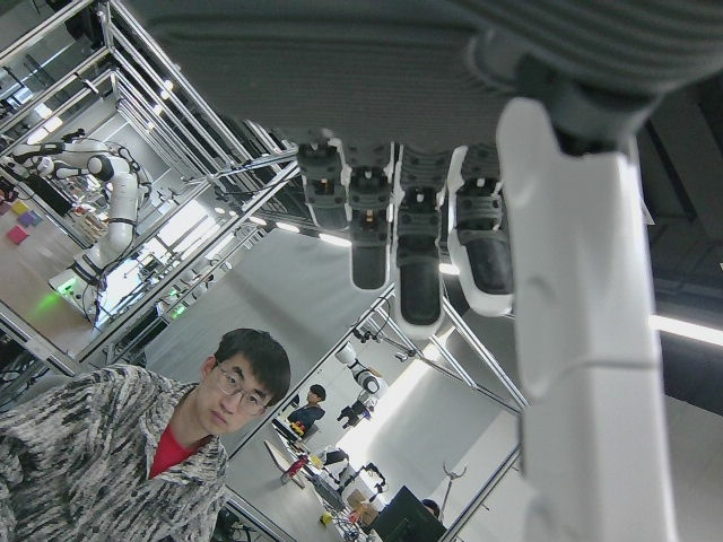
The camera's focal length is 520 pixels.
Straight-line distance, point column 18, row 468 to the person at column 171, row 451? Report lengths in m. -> Approximately 0.276 m.
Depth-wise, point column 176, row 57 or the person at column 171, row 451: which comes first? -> point column 176, row 57
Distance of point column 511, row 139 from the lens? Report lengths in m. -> That's 0.094 m.
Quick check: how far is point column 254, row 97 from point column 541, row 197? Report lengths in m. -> Approximately 0.061 m.
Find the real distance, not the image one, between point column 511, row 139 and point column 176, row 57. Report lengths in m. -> Around 0.065 m, point to point.
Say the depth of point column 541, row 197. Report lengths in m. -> I'd estimate 0.089 m.
